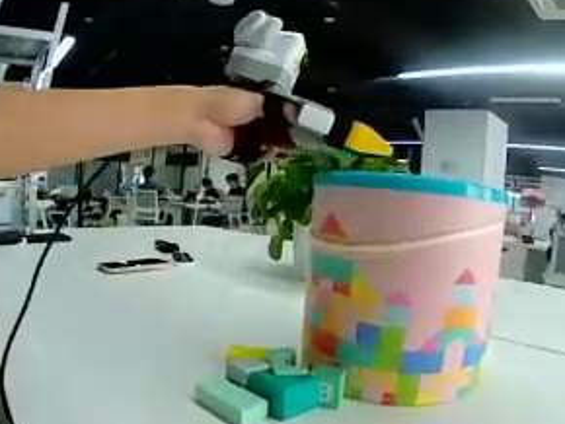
Q1. need width of the round bucket
A1. 17.1 centimeters

Q2. How far is the plant from me, looking through this camera?
A2. 80.4 centimeters

Q3. Measure the straight-line distance from the round bucket at 402,246 to the plant at 285,193.
A3. 51.2 centimeters

